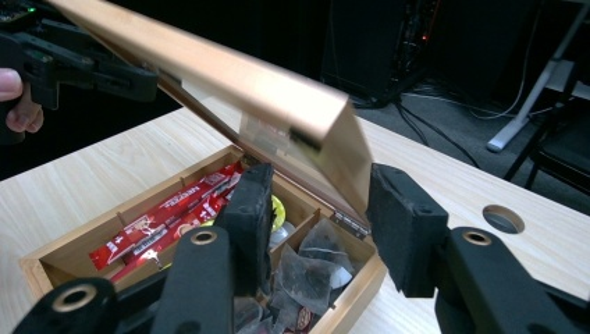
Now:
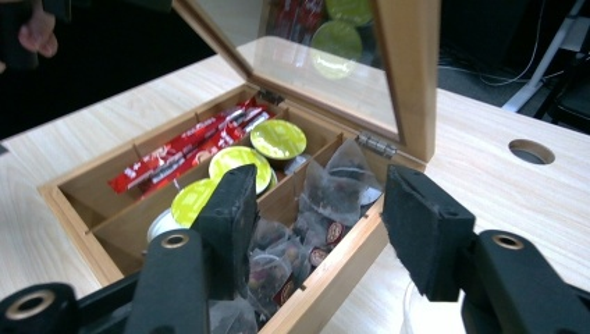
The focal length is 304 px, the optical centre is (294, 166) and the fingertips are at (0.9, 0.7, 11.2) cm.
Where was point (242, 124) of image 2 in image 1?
[225, 192]
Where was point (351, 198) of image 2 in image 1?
[322, 282]
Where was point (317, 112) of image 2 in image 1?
[298, 183]
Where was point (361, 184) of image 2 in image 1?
[333, 265]
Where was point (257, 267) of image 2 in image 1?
out of view
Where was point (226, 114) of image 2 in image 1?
[210, 182]
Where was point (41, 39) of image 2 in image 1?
[27, 120]
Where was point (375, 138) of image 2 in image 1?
[349, 217]
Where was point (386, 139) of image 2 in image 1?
[357, 220]
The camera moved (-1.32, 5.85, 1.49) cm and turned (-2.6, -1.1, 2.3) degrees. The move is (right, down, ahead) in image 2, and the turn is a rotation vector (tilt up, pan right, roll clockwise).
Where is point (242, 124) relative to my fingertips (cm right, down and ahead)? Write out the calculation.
Match in image 1: (225, 192)
Lens distortion: small
With the camera's turn undone = (225, 192) rotated by (2.6, 1.1, -2.3) degrees = (232, 181)
Disparity in y = 181 − 124 = 57 px
Pixels from centre = 181 − 166 = 15 px
Depth = (focal length × move down − pixels from centre × move ahead) / disparity = (304 × 5.85 − 15 × 1.49) / 57 = (1778.4 − 22.35) / 57 = 1756.05 / 57 = 30.8 cm
Right of the camera = (x − centre x) × depth / focal length = (242 − 294) × 30.8 / 304 = -5.3 cm
Down from the camera = (y − centre y) × depth / focal length = (124 − 166) × 30.8 / 304 = -4.3 cm
Offset = (right, down, depth) − fingertips = (-5.3, -4.3, 30.8) − (0.9, 0.7, 11.2) = (-6.2, -5.0, 19.6) cm
Is that point where the fingertips would close? no
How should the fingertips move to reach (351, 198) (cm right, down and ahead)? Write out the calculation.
Match in image 1: (322, 282)
Lens distortion: small
With the camera's turn undone = (322, 282) rotated by (2.6, 1.1, -2.3) degrees = (332, 265)
Disparity in y = 265 − 198 = 67 px
Pixels from centre = 265 − 166 = 99 px
Depth = (focal length × move down − pixels from centre × move ahead) / disparity = (304 × 5.85 − 99 × 1.49) / 67 = (1778.4 − 147.51) / 67 = 1630.89 / 67 = 24.3 cm
Right of the camera = (x − centre x) × depth / focal length = (351 − 294) × 24.3 / 304 = 4.6 cm
Down from the camera = (y − centre y) × depth / focal length = (198 − 166) × 24.3 / 304 = 2.6 cm
Offset = (right, down, depth) − fingertips = (4.6, 2.6, 24.3) − (0.9, 0.7, 11.2) = (3.7, 1.9, 13.1) cm
Is that point where the fingertips would close? no
